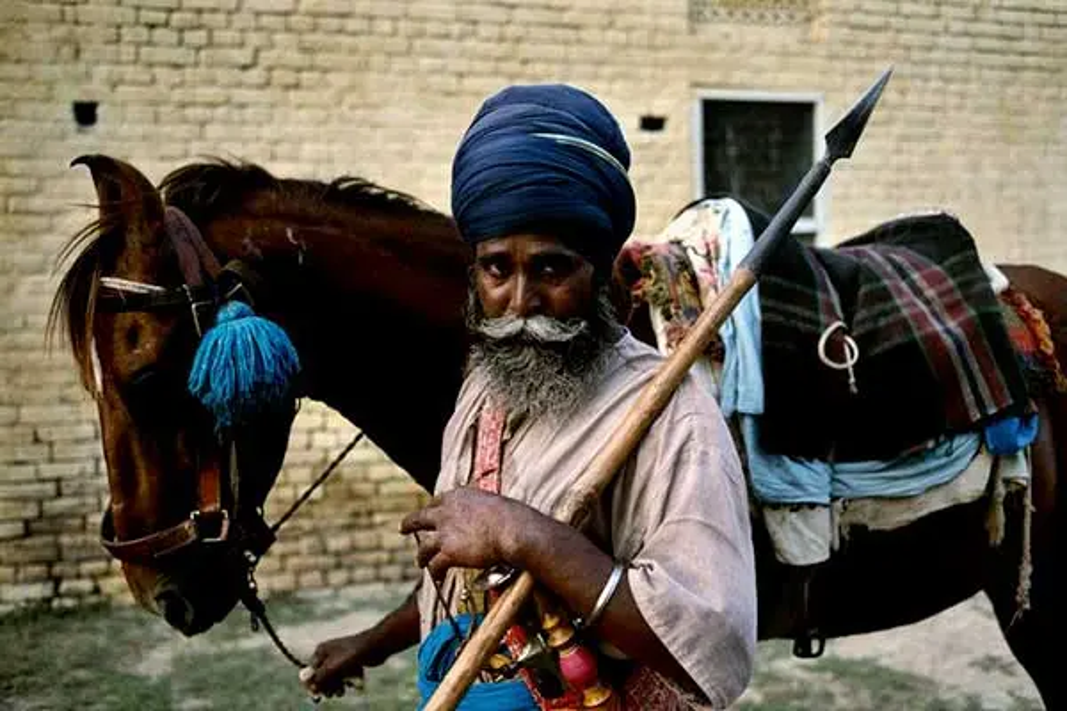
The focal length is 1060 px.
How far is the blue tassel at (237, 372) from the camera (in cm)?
218.4
